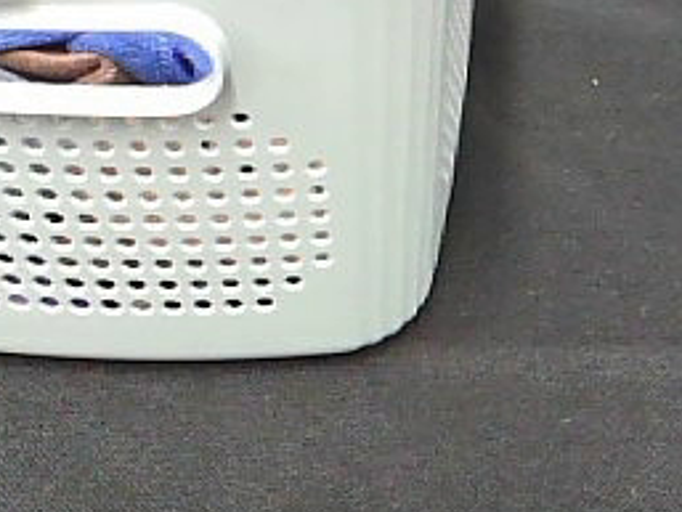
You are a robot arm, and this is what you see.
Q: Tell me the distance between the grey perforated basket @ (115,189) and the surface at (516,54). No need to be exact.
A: 25 cm
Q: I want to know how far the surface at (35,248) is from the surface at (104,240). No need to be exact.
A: 2 cm
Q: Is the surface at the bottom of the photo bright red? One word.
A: No
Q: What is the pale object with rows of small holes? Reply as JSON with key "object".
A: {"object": "plastic basket"}
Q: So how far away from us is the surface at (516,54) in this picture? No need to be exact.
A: 60 cm
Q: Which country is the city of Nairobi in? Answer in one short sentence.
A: Nairobi is in Kenya.
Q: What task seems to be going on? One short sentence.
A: It may be a laundry or tidying task, though no action is visible.
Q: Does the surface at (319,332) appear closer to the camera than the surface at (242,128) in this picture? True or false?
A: false
